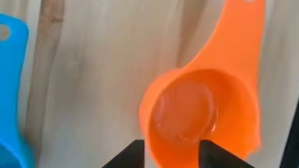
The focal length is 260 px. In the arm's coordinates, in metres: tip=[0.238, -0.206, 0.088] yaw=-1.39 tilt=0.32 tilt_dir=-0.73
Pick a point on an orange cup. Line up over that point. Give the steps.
Orange cup: at (202, 117)
Going straight down, the gripper lands at: (131, 111)
Error right in the image ≈ 0.056 m
Error up in the image ≈ -0.005 m
Image right, in the arm's axes = (cos(yaw), sin(yaw)) = (cos(-1.39), sin(-1.39)) = (0.180, -0.984)
Image up, in the arm's axes = (-sin(yaw), cos(yaw)) = (0.984, 0.180)
Move = error right × image right + error up × image up = 0.056 × (0.180, -0.984) + (-0.005) × (0.984, 0.180) = (0.005, -0.056) m
New position = tip + move = (0.238, -0.206) + (0.005, -0.056) = (0.243, -0.262) m
Distance to move = √(0.005² + (-0.056)²) = 0.056 m
Lined up to begin with (within 0.02 m)? 0.056 ≥ 0.02, so no
